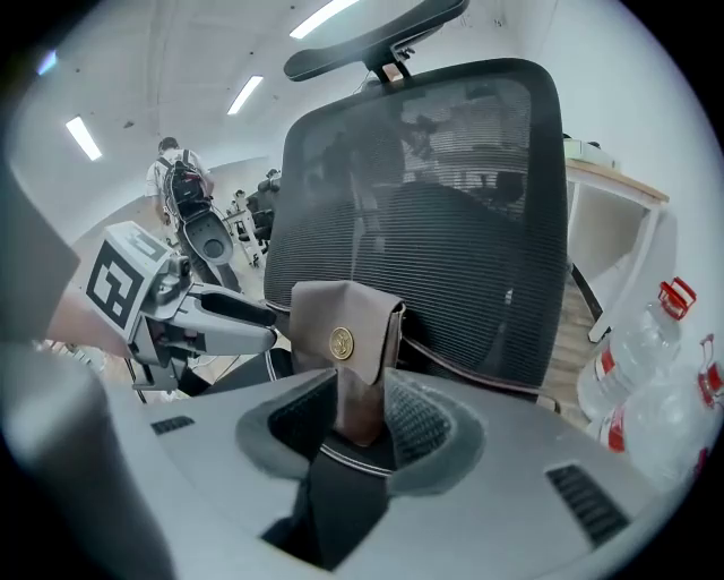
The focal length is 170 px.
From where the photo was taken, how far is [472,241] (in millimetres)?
146

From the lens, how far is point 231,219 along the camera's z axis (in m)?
1.48

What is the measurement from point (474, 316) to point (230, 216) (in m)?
2.14

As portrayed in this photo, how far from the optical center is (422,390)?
0.258 ft

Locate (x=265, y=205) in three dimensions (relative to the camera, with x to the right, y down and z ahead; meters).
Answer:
(-1.356, -1.141, 2.083)

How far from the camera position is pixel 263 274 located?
1.87 metres

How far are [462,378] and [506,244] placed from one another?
139 millimetres

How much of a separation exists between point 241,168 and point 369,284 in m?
5.46

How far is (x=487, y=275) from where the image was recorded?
13.7 cm

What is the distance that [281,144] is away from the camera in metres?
3.27

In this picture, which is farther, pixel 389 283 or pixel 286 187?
pixel 286 187

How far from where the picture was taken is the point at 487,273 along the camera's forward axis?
0.451 ft

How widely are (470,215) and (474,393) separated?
15.7cm

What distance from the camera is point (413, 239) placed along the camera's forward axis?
178 millimetres

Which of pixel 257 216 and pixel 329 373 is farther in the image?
pixel 257 216

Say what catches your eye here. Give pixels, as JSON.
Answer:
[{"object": "person", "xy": [169, 145]}]

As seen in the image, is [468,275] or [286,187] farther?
[286,187]

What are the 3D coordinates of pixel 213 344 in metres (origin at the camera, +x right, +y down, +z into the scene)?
(-0.146, 0.057, 0.131)
